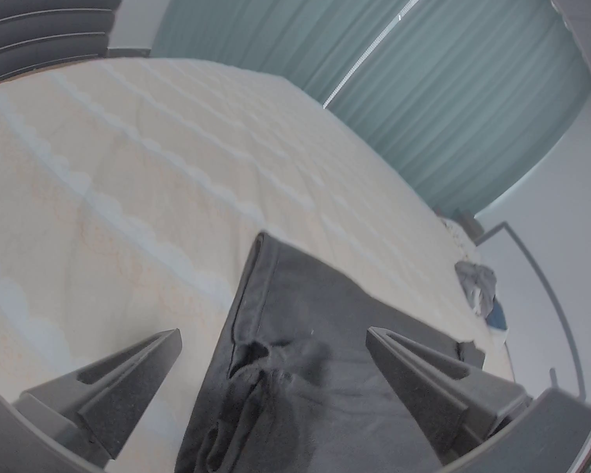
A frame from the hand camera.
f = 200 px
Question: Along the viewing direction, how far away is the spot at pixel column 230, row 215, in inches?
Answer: 6.1 in.

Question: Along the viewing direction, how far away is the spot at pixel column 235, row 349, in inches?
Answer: 3.9 in.

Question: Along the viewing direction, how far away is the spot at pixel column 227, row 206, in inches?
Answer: 6.3 in.

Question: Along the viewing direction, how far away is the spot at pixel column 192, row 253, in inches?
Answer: 4.6 in.

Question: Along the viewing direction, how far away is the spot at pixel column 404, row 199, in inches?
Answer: 29.9 in.

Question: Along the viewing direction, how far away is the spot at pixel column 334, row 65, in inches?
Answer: 45.3 in.

